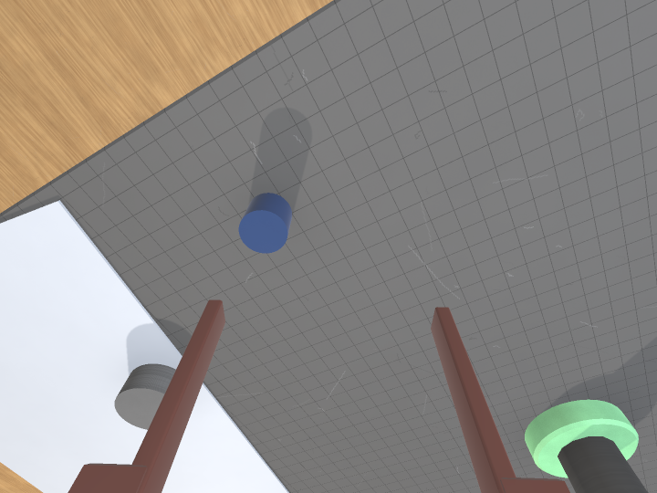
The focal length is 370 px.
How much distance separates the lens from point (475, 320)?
0.29m

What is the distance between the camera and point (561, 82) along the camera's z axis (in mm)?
202

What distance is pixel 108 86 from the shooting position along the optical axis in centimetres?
88.1

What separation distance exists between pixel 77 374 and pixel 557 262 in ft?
1.31

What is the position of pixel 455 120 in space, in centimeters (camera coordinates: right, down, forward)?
(7.3, -7.2, 21.3)

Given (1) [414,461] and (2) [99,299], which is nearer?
(2) [99,299]

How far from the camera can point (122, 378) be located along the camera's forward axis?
12.81 inches

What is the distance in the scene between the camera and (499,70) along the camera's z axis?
199 millimetres

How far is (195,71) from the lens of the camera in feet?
2.83

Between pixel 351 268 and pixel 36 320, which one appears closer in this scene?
pixel 351 268

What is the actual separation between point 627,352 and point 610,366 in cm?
1.8

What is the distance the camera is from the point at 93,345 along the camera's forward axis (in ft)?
1.00

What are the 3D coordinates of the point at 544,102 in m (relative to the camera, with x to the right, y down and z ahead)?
(0.121, -0.080, 0.207)

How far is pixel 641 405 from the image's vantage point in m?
0.34

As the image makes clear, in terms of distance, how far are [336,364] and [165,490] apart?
280 mm

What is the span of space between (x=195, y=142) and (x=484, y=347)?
264 mm

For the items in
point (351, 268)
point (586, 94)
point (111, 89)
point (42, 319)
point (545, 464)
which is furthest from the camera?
point (111, 89)
